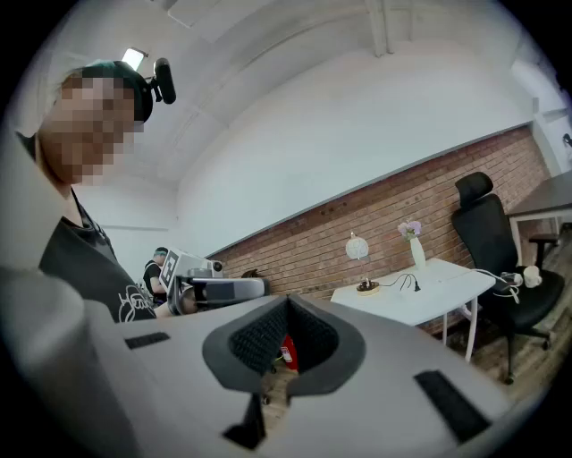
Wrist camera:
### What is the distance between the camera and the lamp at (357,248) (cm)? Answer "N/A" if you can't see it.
The lamp at (357,248) appears at a camera distance of 70.4 centimeters.

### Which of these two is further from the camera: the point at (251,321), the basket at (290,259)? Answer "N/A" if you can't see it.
N/A

